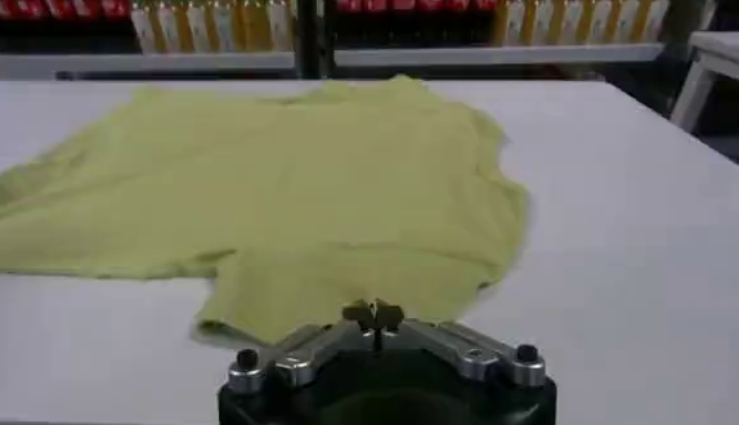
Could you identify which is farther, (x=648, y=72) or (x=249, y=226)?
(x=648, y=72)

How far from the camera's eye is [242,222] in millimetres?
353

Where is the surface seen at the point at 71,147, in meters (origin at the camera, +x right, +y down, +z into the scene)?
(-0.340, -0.074, 0.479)

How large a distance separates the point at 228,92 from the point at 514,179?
45.0cm

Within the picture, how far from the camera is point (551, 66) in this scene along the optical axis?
1.371 metres

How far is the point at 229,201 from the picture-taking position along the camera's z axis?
0.382m

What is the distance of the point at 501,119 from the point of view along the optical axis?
1.815 ft

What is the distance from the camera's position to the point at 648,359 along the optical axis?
9.36 inches

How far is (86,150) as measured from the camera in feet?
1.561

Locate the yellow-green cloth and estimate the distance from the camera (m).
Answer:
(321,210), 0.368 m

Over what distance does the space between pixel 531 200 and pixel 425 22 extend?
36.02 inches

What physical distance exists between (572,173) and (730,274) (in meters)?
0.163

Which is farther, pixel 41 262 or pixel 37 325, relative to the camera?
pixel 41 262

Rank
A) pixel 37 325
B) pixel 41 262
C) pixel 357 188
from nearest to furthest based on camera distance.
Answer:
pixel 37 325 < pixel 41 262 < pixel 357 188

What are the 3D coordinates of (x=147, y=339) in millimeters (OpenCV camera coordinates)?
(-133, 75, 249)

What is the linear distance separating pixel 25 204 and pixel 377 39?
98.2 centimetres

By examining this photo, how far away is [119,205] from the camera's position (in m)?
0.376

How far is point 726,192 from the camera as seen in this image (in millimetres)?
396
